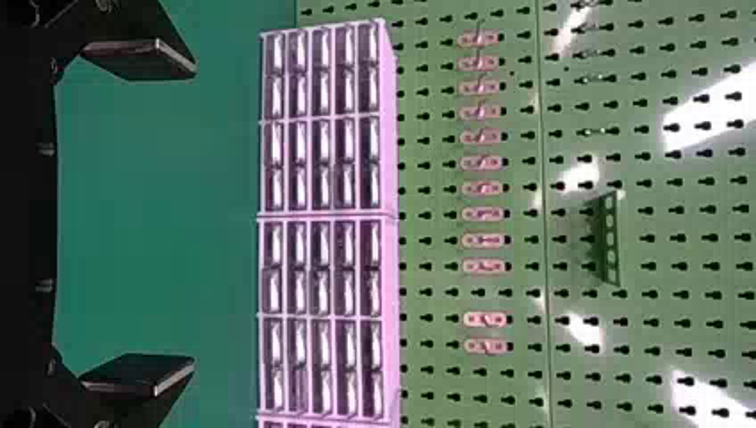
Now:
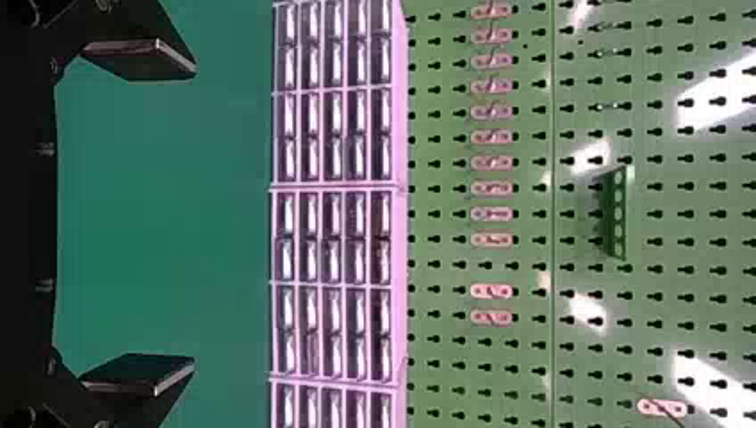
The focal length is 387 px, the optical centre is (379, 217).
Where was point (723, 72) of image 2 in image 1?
[706, 97]
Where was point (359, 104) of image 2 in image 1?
[347, 132]
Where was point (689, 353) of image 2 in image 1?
[688, 381]
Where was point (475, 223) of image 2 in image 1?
[467, 250]
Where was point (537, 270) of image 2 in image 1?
[531, 296]
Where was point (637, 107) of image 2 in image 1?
[624, 132]
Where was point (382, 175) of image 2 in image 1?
[371, 204]
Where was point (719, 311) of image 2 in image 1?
[717, 336]
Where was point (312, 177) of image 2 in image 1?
[300, 206]
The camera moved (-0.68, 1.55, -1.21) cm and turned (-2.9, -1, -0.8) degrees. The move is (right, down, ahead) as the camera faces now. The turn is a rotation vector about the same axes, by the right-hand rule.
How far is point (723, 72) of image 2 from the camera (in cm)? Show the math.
In image 1: (706, 97)
Lens distortion: small
Corrected for the turn = (706, 97) rotated by (2.9, 1, 0.8) degrees = (725, 78)
Disparity in y = 78 − 72 = 6 px, too small to triangulate
Depth by eye ≈ 68.0 cm
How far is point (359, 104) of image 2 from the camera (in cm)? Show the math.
In image 1: (347, 132)
Lens distortion: small
Corrected for the turn = (347, 132) rotated by (2.9, 1, 0.8) degrees = (355, 111)
Disparity in y = 111 − 104 = 7 px, too small to triangulate
Depth by eye ≈ 64.8 cm
